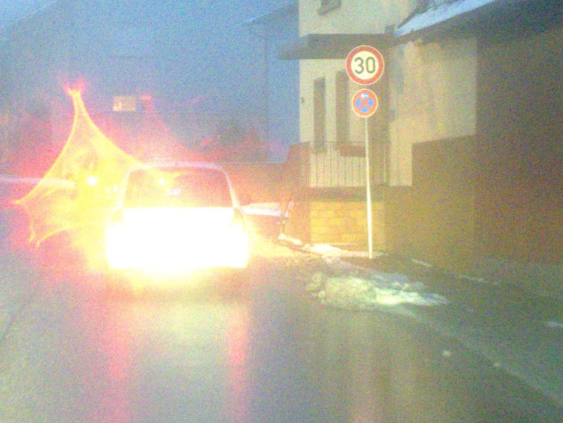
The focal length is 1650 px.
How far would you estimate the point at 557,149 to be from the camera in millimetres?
18610

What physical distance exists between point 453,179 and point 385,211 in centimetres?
174

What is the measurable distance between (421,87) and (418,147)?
42.4 inches

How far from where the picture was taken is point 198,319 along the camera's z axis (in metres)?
17.2

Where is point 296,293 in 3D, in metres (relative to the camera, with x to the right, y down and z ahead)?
(0.15, 0.85, 17.12)

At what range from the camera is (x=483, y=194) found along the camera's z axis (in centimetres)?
2200

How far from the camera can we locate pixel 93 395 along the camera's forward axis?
10.5 metres

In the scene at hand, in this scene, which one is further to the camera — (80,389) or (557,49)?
(557,49)

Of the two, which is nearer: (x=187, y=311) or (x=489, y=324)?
(x=489, y=324)

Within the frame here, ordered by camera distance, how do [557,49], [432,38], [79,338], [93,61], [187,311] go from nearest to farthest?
[79,338], [187,311], [557,49], [432,38], [93,61]

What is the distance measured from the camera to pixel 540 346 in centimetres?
1339

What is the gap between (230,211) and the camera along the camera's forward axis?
56.7ft

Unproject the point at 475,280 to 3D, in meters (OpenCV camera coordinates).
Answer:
(2.52, 0.89, 21.45)

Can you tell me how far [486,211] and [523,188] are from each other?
1.97 metres

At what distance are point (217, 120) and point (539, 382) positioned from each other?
46562 mm

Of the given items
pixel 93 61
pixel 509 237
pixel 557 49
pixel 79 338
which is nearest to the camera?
pixel 79 338

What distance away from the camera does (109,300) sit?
679 inches

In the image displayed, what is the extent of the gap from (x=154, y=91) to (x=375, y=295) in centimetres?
4940

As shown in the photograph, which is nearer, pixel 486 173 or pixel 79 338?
pixel 79 338

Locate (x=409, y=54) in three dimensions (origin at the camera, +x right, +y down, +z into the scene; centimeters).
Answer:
(191, -233, 2464)

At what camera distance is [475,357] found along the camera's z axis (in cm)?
1265

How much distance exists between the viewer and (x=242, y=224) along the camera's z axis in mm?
17287

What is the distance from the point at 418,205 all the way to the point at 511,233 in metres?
4.25
